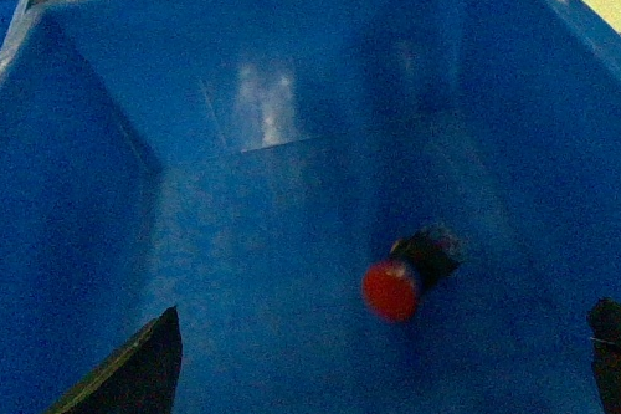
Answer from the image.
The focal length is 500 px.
To shove the blue bin @ (210, 144) toward the middle of the image, which side of it do you press on, right or left?
Options: right | left
left
Which half of the picture (left or right) would you mask so that the blue bin @ (210, 144) disappears?
Options: right | left
left
